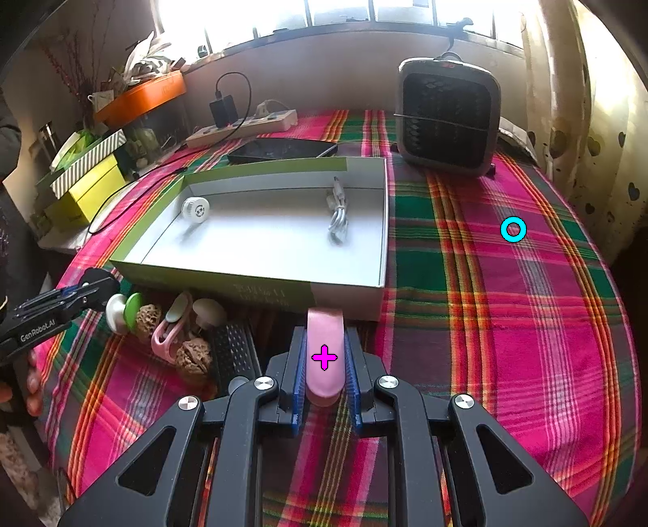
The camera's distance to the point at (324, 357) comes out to 11cm.
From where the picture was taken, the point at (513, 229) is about 18cm away.
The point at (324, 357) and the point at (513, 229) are 21cm apart.
